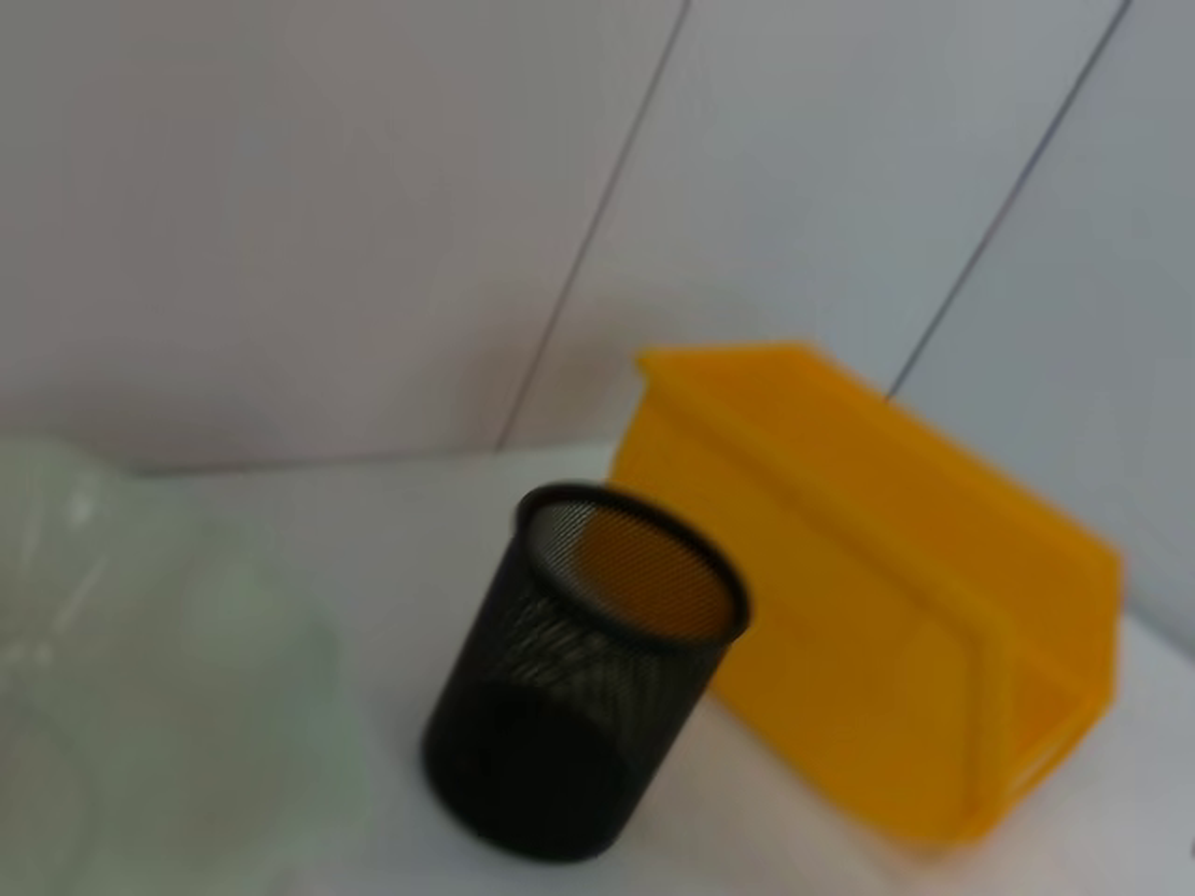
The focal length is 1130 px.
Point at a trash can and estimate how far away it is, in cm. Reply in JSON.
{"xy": [897, 598], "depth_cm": 47.4}
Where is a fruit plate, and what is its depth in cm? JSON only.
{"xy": [150, 691], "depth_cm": 39.0}
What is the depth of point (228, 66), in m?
0.39
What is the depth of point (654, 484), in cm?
53.4
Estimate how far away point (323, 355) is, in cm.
49.2
